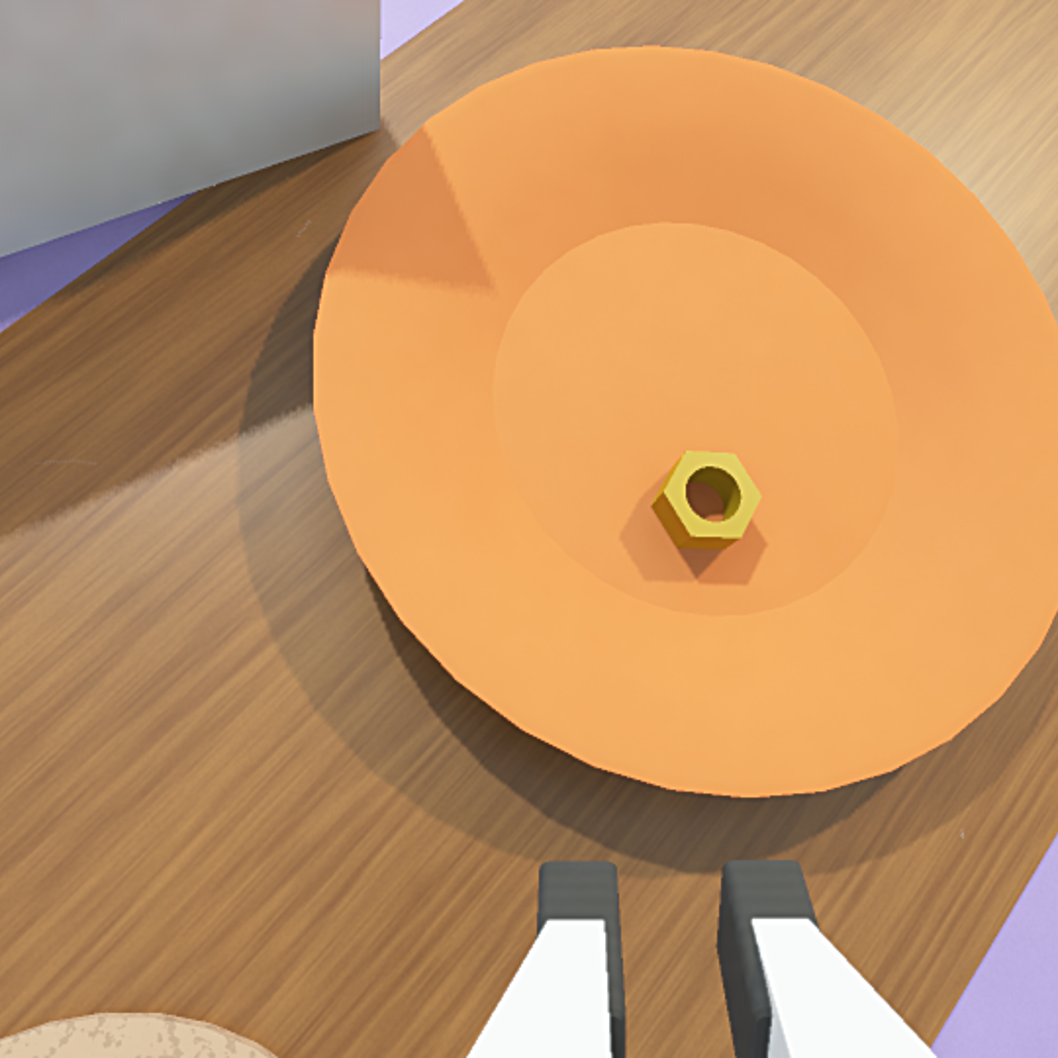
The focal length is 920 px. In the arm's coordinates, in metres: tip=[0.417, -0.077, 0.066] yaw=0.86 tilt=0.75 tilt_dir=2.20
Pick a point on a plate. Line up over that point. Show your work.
Plate: at (661, 328)
Going straight down, the gripper lands at: (543, 860)
Offset right in the image ≈ 0.028 m
Offset up in the image ≈ 0.119 m
Image right, in the arm's axes = (cos(yaw), sin(yaw)) = (cos(0.86), sin(0.86)) = (0.652, 0.758)
Image up, in the arm's axes = (-sin(yaw), cos(yaw)) = (-0.758, 0.652)
Move = offset right × image right + offset up × image up = 0.028 × (0.652, 0.758) + 0.119 × (-0.758, 0.652) = (-0.072, 0.099) m
Target = tip + move = (0.417, -0.077) + (-0.072, 0.099) = (0.345, 0.022) m
Distance to move = √((-0.072)² + 0.099²) = 0.122 m
Already lined up (within 0.02 m)? 0.122 ≥ 0.02, so no
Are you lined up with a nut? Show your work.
Nut: at (723, 482)
Going straight down, the gripper lands at: (543, 860)
Offset right in the image ≈ 0.039 m
Offset up in the image ≈ 0.079 m
Image right, in the arm's axes = (cos(yaw), sin(yaw)) = (cos(0.86), sin(0.86)) = (0.652, 0.758)
Image up, in the arm's axes = (-sin(yaw), cos(yaw)) = (-0.758, 0.652)
Move = offset right × image right + offset up × image up = 0.039 × (0.652, 0.758) + 0.079 × (-0.758, 0.652) = (-0.034, 0.081) m
Target = tip + move = (0.417, -0.077) + (-0.034, 0.081) = (0.383, 0.004) m
Distance to move = √((-0.034)² + 0.081²) = 0.088 m
Lined up (within 0.02 m)? 0.088 ≥ 0.02, so no
